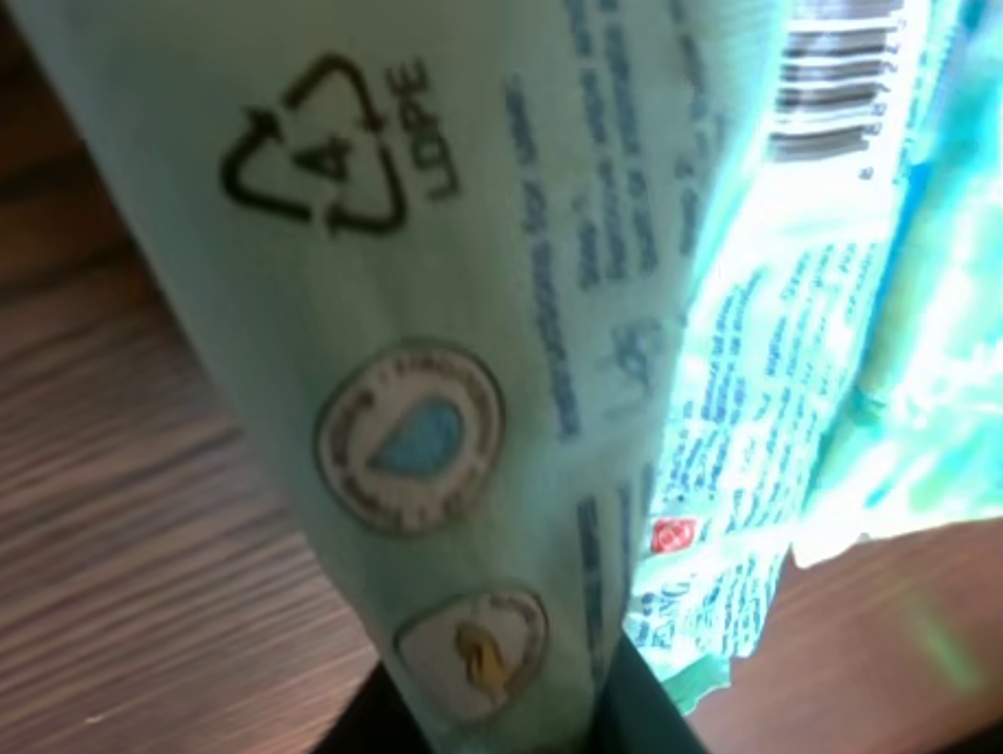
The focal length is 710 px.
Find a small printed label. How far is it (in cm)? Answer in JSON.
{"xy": [410, 417], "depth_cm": 5.3}
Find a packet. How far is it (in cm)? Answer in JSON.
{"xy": [430, 176], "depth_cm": 4.7}
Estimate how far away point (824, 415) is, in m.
0.085
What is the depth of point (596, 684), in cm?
6.9
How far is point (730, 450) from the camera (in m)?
0.082
